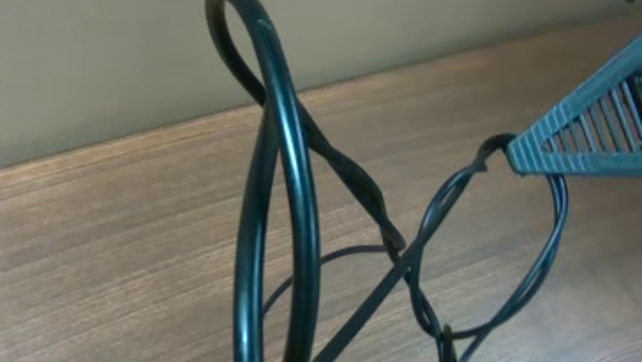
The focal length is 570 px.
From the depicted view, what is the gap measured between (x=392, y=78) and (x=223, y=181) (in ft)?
0.774

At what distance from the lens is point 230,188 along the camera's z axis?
0.508m

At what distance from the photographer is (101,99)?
1.591ft

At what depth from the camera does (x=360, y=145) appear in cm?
57.1

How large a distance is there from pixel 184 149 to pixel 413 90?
0.259m

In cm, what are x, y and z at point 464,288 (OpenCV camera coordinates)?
(12.2, 9.3, 49.8)

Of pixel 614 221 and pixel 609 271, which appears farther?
pixel 614 221

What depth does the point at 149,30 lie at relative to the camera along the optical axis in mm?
456

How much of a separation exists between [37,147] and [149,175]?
10.1 centimetres

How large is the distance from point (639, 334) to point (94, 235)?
1.549ft

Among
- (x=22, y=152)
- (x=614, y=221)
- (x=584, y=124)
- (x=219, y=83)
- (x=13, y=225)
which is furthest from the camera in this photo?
(x=614, y=221)

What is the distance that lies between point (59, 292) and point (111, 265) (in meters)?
0.044

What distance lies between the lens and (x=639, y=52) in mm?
253

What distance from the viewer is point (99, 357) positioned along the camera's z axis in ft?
1.296

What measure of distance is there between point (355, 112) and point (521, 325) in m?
0.257

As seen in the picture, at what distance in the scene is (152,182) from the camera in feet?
1.622

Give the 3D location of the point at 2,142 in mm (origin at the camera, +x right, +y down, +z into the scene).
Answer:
(-268, -33, 462)

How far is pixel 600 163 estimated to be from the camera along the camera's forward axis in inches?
10.31

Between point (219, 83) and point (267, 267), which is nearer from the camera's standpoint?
point (267, 267)

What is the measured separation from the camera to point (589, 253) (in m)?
0.551

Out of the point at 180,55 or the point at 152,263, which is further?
the point at 180,55

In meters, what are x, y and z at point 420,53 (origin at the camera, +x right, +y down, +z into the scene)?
(0.110, -0.142, 0.671)

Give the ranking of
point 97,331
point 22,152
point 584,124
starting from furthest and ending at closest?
point 22,152 > point 97,331 > point 584,124
